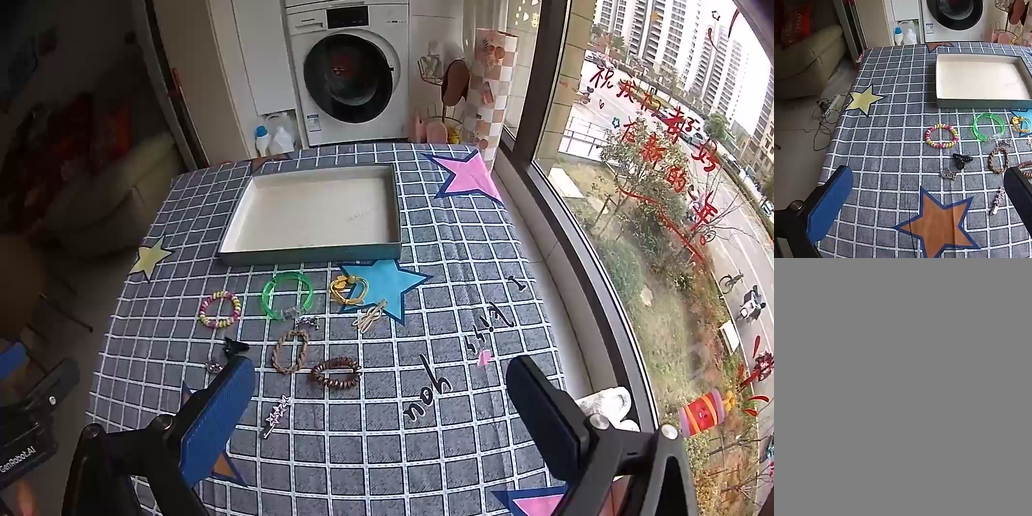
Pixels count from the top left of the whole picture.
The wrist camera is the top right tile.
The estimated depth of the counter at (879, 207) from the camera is 33.3 cm.
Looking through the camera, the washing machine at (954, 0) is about 111.1 cm away.
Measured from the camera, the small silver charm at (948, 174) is 34.3 cm away.
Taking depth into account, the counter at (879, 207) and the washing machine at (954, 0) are 146.4 cm apart.
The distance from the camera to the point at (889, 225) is 30.9 cm.
